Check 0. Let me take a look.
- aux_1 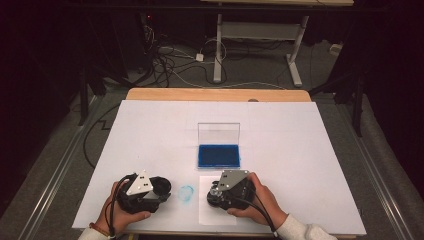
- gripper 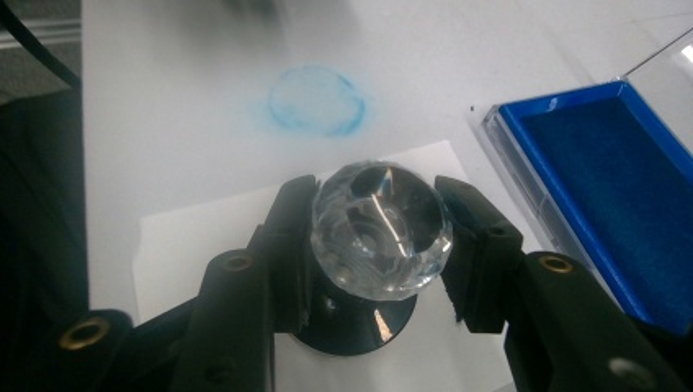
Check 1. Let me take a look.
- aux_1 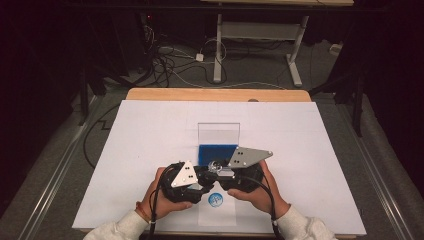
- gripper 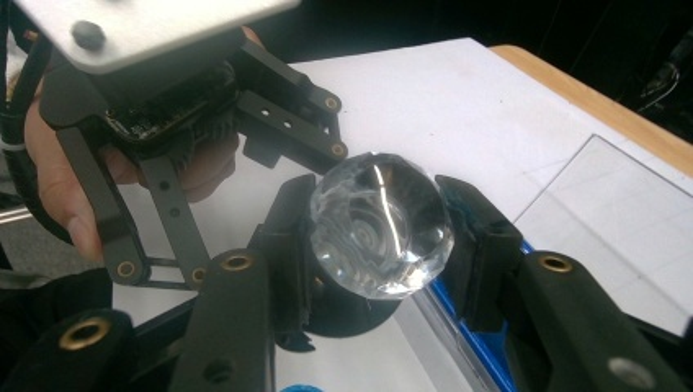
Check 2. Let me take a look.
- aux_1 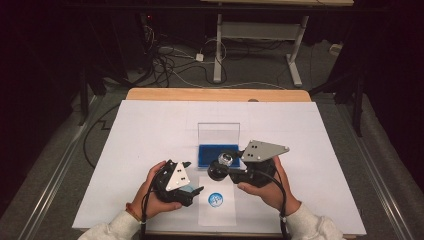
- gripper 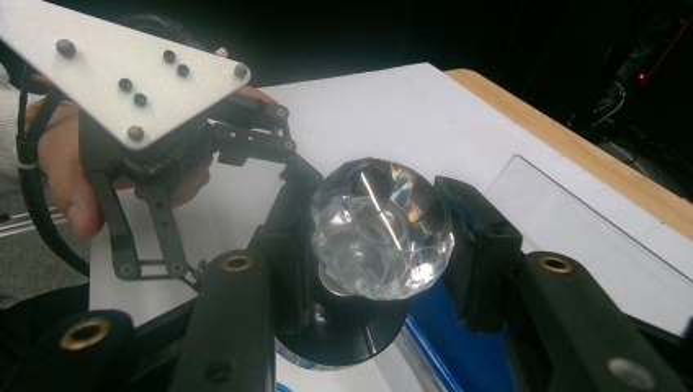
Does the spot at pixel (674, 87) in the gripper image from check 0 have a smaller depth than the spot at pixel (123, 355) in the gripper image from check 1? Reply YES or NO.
NO.
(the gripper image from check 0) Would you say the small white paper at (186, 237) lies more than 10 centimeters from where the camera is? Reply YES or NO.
YES.
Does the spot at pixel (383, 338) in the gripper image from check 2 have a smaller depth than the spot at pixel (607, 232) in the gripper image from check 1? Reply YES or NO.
YES.
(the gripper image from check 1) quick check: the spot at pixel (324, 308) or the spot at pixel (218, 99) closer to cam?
The spot at pixel (324, 308).
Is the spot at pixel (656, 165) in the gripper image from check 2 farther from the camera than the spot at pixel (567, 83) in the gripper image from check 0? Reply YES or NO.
YES.
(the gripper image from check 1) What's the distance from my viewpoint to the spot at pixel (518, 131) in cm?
37.8 centimeters.
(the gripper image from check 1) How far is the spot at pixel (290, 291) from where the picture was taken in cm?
7.9 centimeters.
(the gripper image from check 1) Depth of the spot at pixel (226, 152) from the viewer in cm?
17.1 centimeters.
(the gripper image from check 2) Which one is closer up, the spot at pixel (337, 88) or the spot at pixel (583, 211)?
The spot at pixel (583, 211).
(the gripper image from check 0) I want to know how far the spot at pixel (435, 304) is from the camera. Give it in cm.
14.2 centimeters.
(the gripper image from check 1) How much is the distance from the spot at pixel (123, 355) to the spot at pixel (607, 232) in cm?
33.7 centimeters.
